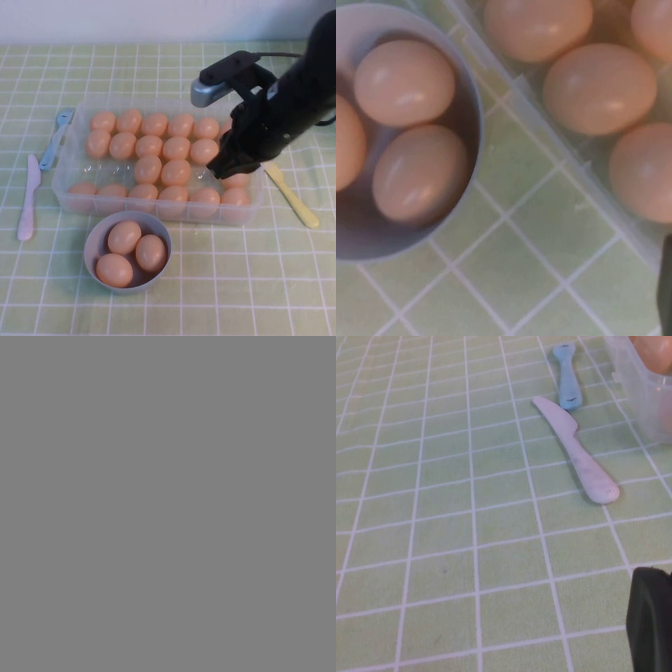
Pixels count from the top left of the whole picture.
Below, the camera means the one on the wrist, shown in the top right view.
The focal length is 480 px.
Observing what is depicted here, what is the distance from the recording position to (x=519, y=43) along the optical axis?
0.236m

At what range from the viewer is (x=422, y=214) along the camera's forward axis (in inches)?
9.40

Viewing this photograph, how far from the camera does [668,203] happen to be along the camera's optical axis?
21.0 centimetres

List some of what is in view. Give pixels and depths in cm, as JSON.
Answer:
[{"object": "egg", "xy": [662, 172], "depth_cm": 21.3}]

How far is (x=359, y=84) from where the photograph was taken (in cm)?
24.6

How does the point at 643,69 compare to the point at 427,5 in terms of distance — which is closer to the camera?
the point at 643,69

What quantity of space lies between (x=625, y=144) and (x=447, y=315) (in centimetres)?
13.7

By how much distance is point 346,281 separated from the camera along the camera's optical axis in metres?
0.284

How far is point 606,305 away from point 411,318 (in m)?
0.109

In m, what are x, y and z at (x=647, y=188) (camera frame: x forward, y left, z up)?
(0.214, -0.064, -0.009)

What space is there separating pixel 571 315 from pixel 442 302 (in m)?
0.072

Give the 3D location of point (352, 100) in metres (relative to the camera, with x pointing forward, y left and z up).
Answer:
(0.266, 0.082, 0.036)

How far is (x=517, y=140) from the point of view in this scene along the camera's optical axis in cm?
27.1

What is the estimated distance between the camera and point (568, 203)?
0.264 meters

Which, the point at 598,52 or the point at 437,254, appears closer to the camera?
the point at 598,52

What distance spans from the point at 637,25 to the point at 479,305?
168 mm

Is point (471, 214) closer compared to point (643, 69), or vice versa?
point (643, 69)

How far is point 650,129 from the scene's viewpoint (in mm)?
226
